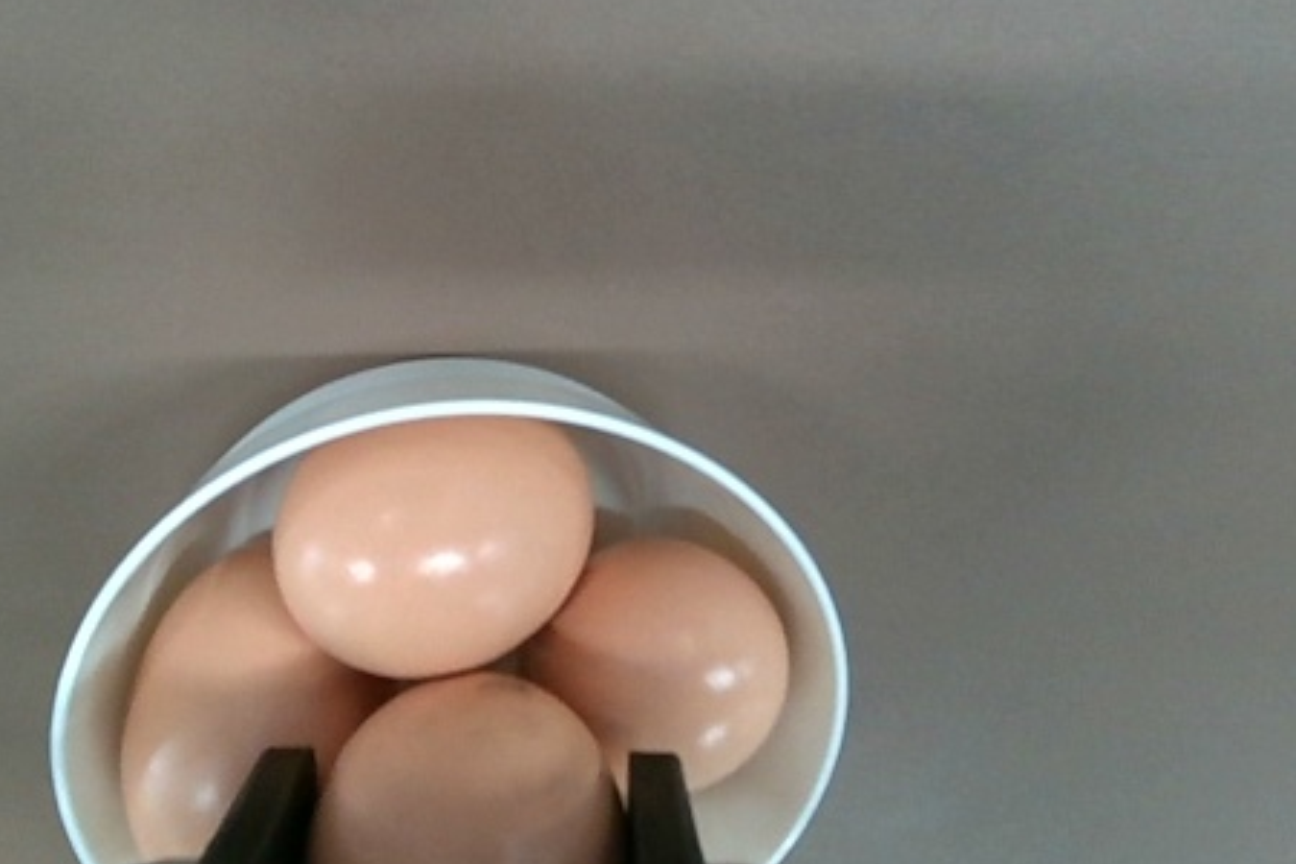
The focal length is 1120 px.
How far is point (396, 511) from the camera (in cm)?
14.9
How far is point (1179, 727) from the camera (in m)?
0.256
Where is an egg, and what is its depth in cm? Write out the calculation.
Location: (430, 540)
Opposite edges: (277, 548), (588, 548)
Apparent span = 588 − 277 = 311 px
Actual span ≈ 4.5 cm
Distance from the camera = focal length × actual span ÷ apparent span = 1120 × 4.5 ÷ 311 = 16.2 cm
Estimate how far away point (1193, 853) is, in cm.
27.5
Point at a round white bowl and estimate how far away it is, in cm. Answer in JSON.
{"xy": [652, 482], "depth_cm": 19.6}
